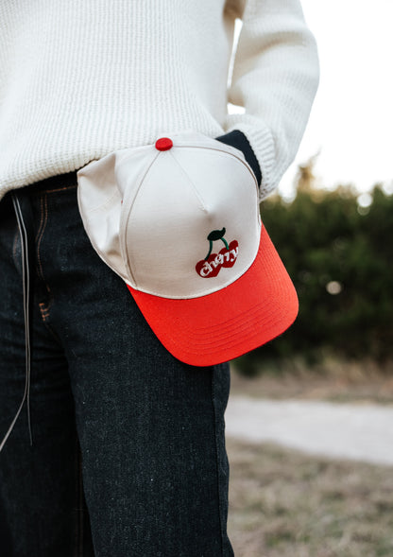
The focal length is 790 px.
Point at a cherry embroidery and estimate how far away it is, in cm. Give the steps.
Location: (219, 257)
Opposite edges: (203, 277), (225, 230)
Apparent span = √((225 - 203)² + (277 - 230)²) = 52 px
Actual span ≈ 5.7 cm
Depth = focal length · actual span / apparent span = 790 · 5.7 / 52 = 86.6 cm
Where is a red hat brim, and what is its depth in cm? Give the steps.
Location: (227, 312)
Opposite edges: (159, 339), (293, 287)
Apparent span = √((293 - 159)² + (339 - 287)²) = 144 px
Actual span ≈ 16.0 cm
Depth = focal length · actual span / apparent span = 790 · 16.0 / 144 = 87.8 cm
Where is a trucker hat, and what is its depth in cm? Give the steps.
Location: (190, 245)
Opposite edges: (124, 148), (256, 347)
Apparent span = √((256 - 124)² + (347 - 148)²) = 239 px
Actual span ≈ 26.1 cm
Depth = focal length · actual span / apparent span = 790 · 26.1 / 239 = 86.3 cm
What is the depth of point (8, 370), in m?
0.955
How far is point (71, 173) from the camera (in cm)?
92.0
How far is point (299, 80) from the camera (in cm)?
103.8
